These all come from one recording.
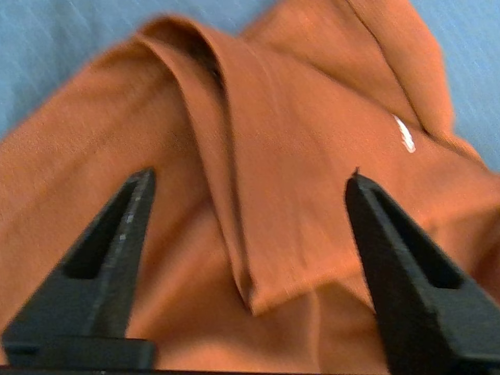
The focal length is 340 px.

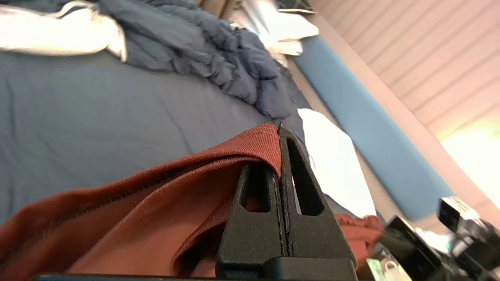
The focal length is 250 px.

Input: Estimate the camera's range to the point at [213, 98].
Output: 111.0 cm
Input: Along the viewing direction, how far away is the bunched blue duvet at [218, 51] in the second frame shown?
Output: 121.9 cm
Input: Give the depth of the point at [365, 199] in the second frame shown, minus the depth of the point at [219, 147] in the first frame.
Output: 120.6 cm
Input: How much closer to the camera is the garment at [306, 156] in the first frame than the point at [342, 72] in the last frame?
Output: 167.5 cm
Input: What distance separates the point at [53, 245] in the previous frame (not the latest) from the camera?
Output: 11.8 cm
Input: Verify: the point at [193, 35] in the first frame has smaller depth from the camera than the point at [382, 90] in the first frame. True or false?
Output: True
